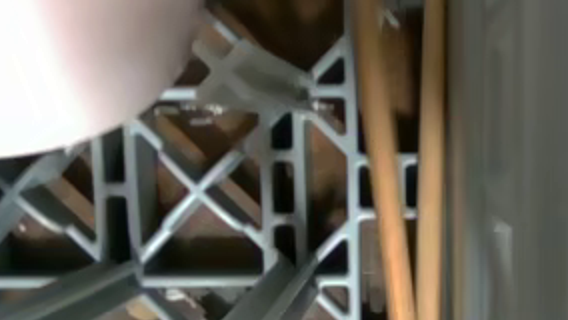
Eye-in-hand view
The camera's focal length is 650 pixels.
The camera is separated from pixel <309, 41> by 20 centimeters.
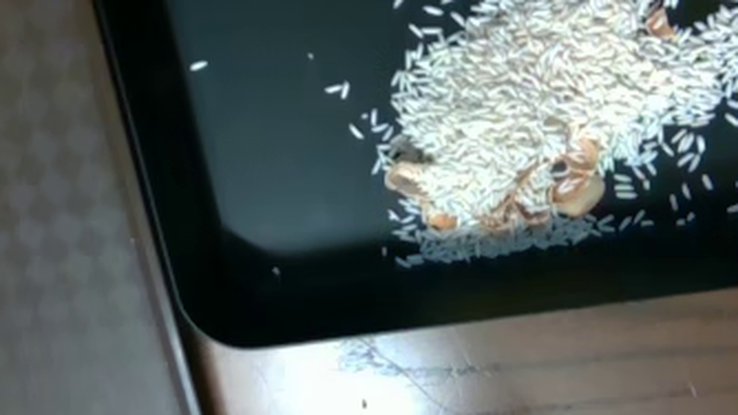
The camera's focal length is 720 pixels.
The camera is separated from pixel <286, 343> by 27 centimeters.
